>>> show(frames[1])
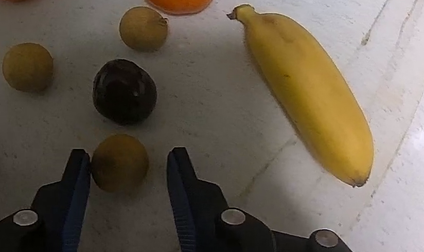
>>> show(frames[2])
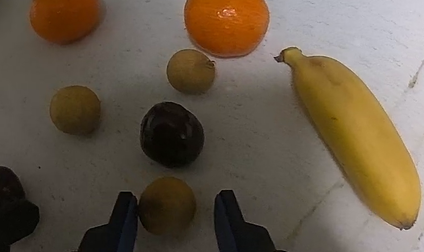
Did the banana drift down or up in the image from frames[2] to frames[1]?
up
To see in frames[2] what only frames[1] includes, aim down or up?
down
